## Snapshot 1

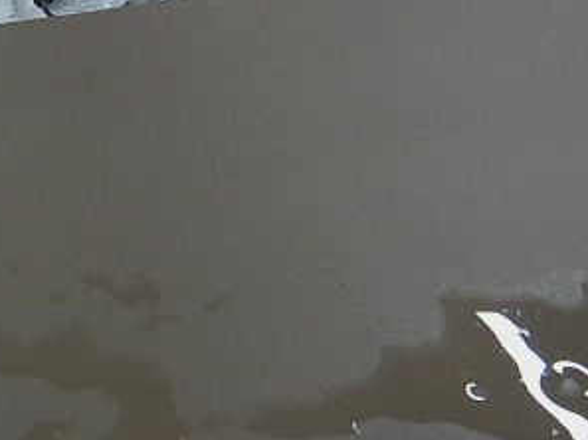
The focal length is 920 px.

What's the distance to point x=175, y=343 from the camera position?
11.4 inches
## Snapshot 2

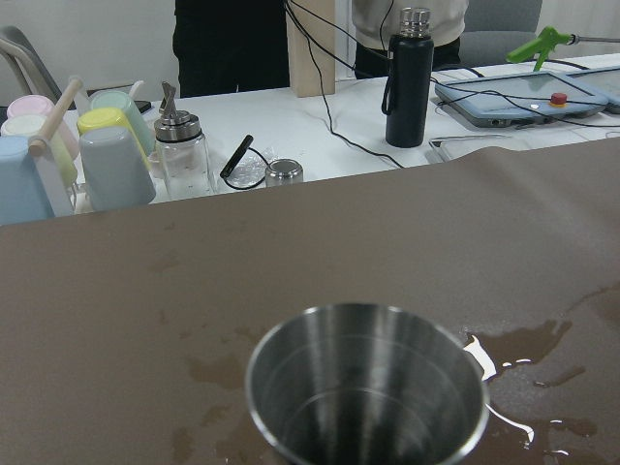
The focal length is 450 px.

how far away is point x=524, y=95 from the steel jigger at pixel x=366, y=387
36.8 inches
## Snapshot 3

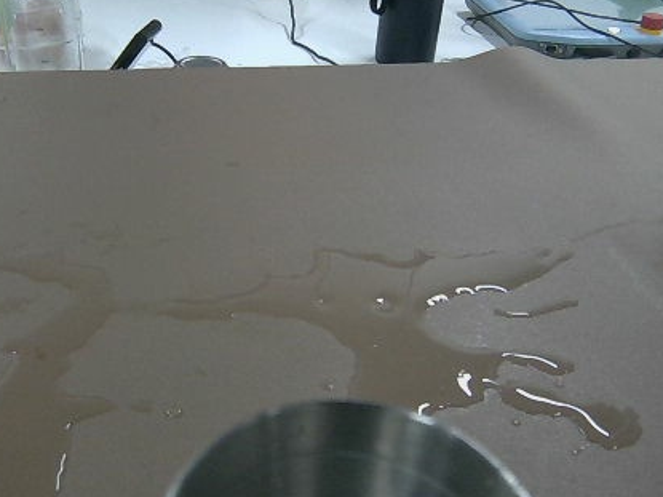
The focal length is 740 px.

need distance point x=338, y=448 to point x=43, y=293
9.1 inches
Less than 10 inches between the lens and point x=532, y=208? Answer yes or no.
no
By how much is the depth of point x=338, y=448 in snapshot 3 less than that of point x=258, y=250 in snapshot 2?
11.9 inches
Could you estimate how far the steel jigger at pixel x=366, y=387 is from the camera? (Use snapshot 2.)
8.1 inches
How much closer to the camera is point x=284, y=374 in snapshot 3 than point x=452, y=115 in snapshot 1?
4.7 inches
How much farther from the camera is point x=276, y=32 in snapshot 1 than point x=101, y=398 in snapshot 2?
6.5 inches
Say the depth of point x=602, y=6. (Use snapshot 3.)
41.5 inches
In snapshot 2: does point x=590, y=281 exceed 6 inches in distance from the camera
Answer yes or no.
yes
